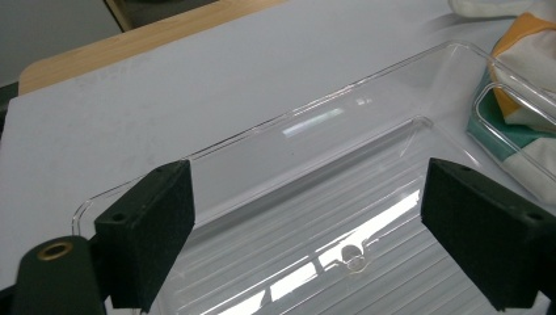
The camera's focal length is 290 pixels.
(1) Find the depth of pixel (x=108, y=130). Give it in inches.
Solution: From the viewpoint of this photo, pixel (x=108, y=130) is 10.9 inches away.
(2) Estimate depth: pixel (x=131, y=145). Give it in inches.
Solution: The distance from the camera to pixel (x=131, y=145) is 10.4 inches.
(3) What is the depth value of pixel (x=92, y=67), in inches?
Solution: From the lens, pixel (x=92, y=67) is about 13.8 inches away.
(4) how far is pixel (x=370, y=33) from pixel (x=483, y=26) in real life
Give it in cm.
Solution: The actual distance between pixel (x=483, y=26) and pixel (x=370, y=33) is close to 12.2 centimeters.
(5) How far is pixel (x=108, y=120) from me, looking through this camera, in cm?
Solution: Pixel (x=108, y=120) lies at roughly 28.3 centimeters from the camera.
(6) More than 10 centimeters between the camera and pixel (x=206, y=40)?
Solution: yep
